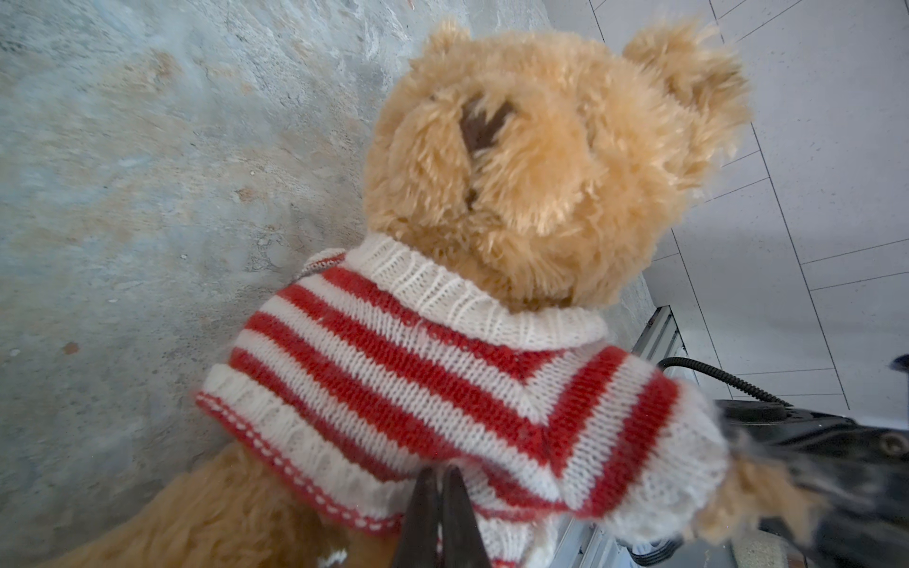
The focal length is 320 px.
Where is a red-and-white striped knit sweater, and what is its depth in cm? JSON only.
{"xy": [386, 373], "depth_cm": 9.1}
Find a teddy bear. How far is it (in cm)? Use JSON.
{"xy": [431, 350], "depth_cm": 9.1}
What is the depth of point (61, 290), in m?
0.113
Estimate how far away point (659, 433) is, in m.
0.077
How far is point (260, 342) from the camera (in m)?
0.106
